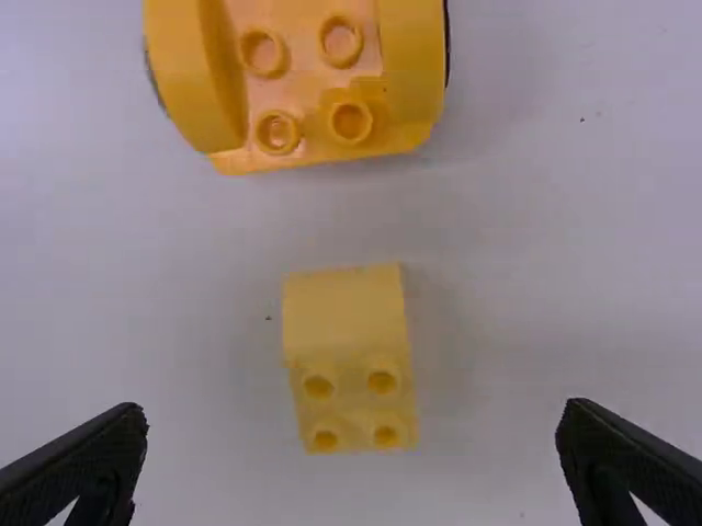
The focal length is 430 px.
measured fingertip distance to the loose yellow block: 2 cm
